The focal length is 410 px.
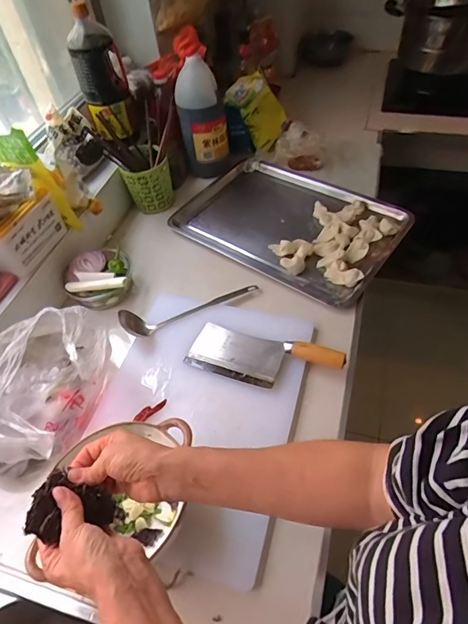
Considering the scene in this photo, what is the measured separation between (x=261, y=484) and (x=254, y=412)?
27.1 cm

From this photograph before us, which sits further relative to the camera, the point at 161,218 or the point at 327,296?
the point at 161,218

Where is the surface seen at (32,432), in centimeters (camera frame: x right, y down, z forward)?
(-26.5, 15.8, 54.2)

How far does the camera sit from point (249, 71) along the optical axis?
1156 mm

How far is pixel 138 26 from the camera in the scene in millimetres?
1043

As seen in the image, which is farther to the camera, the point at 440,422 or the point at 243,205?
the point at 243,205

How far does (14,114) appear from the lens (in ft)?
3.688

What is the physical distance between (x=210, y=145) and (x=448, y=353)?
1508 mm

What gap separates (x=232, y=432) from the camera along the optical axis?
65.9 centimetres

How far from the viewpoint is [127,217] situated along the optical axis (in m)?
1.026

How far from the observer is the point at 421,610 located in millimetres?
236

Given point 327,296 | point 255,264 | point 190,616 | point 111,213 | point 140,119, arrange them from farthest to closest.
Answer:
point 140,119
point 111,213
point 255,264
point 327,296
point 190,616

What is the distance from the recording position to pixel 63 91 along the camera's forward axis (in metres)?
1.266

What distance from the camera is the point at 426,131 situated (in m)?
1.183

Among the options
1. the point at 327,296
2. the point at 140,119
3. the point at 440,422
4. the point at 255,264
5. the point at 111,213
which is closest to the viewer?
the point at 440,422

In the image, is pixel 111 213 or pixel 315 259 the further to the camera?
pixel 111 213

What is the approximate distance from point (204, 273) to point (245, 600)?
1.998ft

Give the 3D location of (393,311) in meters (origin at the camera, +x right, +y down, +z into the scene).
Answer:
(0.725, -0.002, 1.853)

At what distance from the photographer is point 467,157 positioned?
1261 millimetres

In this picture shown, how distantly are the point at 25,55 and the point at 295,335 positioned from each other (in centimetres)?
108.1

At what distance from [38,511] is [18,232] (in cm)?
51.3

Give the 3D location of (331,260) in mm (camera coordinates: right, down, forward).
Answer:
(205, -107, 855)

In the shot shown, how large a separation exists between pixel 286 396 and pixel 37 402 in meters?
0.386
